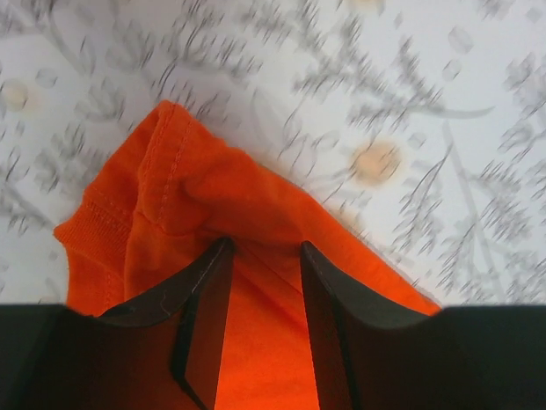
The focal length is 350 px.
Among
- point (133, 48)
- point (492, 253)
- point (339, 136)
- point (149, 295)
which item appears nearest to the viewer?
point (149, 295)

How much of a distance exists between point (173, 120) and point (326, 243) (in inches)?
3.23

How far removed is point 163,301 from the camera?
81 millimetres

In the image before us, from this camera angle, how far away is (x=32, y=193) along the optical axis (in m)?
0.134

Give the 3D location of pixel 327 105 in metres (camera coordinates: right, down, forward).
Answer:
(0.022, -0.040, 0.139)

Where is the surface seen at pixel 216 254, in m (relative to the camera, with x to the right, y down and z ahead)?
(-0.020, 0.018, 0.121)

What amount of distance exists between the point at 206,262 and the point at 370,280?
87 millimetres

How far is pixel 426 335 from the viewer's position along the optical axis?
0.037m

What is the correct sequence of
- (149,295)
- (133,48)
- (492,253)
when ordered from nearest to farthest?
1. (149,295)
2. (133,48)
3. (492,253)

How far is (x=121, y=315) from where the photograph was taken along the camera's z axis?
0.069 m

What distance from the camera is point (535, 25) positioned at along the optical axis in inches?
5.53

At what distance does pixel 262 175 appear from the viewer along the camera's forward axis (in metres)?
0.139

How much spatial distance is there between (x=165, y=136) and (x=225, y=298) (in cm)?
6.4

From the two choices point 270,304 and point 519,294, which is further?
point 519,294

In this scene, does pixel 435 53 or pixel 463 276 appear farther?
pixel 463 276

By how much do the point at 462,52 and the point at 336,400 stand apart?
0.139 meters

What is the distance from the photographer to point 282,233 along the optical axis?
0.484 ft

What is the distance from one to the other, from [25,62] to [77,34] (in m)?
0.022

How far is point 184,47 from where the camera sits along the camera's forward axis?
0.412ft

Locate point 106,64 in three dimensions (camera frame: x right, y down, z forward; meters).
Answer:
(-0.061, -0.051, 0.124)

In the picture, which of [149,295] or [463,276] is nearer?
[149,295]

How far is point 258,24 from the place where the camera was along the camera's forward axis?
0.415 ft

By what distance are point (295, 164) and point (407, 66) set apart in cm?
5.9
